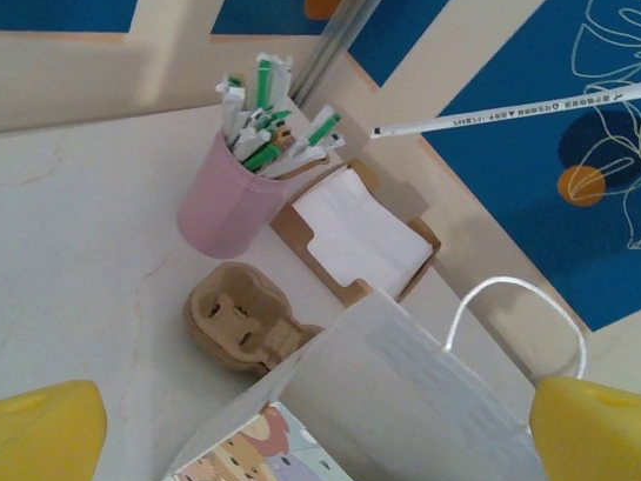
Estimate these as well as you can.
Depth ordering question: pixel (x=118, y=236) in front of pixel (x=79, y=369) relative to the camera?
No
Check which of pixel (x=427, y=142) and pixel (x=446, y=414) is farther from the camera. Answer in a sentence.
Of pixel (x=427, y=142) and pixel (x=446, y=414), the more remote from the camera is pixel (x=427, y=142).
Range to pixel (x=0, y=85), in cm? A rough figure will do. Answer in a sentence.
The z-distance from the camera to pixel (x=0, y=85) is 49 cm.
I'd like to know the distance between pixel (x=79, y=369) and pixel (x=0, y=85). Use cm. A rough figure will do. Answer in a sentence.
Pixel (x=79, y=369) and pixel (x=0, y=85) are 32 cm apart.
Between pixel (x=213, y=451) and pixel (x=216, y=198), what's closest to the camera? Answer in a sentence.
From the camera's viewpoint, the closer of pixel (x=213, y=451) and pixel (x=216, y=198) is pixel (x=213, y=451).
